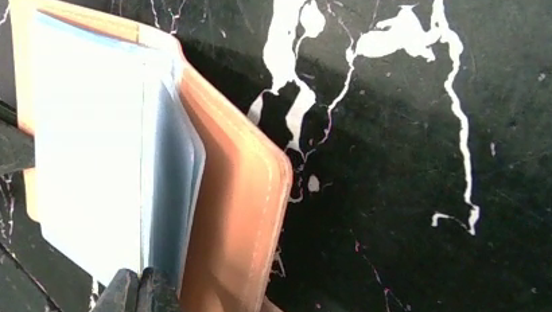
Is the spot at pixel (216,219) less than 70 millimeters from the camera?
no
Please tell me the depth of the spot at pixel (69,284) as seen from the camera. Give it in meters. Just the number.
0.273
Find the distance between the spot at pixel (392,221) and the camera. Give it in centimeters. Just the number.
15.3
